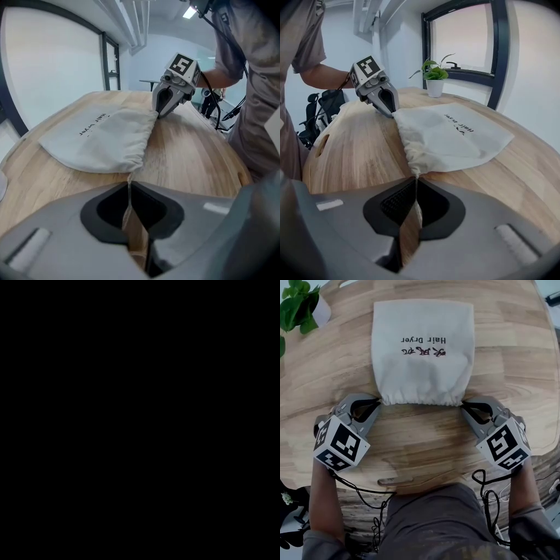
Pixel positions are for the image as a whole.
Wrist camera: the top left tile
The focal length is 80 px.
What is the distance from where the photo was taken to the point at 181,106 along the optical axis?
386 millimetres

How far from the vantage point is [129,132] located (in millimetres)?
172

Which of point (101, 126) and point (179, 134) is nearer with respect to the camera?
point (101, 126)

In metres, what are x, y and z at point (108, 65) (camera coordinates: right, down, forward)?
(-0.606, -1.611, 1.322)

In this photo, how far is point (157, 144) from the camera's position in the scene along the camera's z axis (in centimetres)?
17.5

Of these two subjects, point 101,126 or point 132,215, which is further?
point 101,126

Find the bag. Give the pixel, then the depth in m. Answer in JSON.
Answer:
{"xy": [102, 139], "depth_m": 0.146}

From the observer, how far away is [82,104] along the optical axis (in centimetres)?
34.3

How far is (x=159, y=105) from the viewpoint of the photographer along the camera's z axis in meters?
0.25

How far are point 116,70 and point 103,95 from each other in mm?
2101

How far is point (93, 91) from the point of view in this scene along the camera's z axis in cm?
108.1

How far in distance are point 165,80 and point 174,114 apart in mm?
126

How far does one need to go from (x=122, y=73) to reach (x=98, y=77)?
1147 millimetres

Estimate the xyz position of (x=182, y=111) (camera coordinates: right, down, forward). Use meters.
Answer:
(0.183, -0.119, 0.333)

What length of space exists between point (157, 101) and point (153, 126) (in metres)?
0.09

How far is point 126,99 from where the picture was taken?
393 mm

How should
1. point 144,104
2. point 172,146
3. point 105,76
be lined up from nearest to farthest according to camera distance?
point 172,146 < point 144,104 < point 105,76

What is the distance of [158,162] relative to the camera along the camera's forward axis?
0.14m
